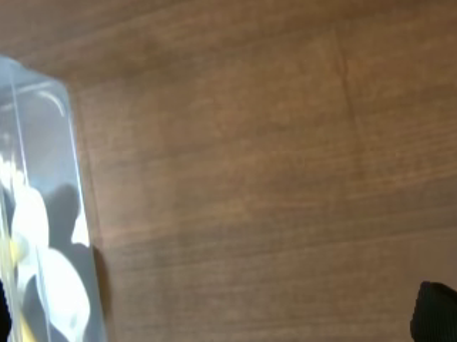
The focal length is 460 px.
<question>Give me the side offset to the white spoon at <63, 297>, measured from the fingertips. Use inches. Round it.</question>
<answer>Maybe 4 inches left.</answer>
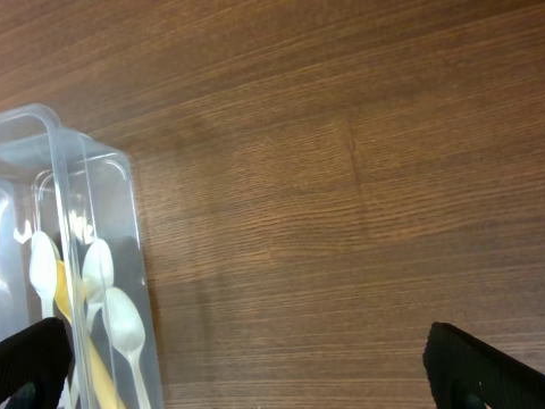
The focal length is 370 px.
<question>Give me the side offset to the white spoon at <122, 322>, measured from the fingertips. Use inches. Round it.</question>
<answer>Maybe 4 inches left.</answer>
